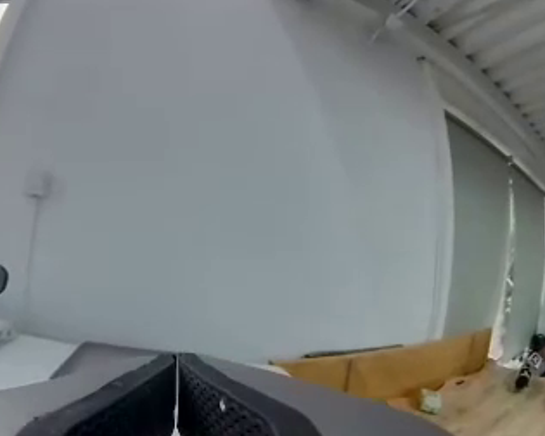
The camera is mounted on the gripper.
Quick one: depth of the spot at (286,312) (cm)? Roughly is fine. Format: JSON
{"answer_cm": 99}
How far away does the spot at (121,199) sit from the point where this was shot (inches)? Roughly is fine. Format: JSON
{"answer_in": 30}
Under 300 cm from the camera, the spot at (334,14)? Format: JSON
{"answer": true}
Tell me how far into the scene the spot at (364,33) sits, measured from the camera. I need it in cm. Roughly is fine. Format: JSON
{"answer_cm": 134}
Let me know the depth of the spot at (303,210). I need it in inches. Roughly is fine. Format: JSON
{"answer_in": 41}
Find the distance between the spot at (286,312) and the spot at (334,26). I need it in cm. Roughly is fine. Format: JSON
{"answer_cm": 137}
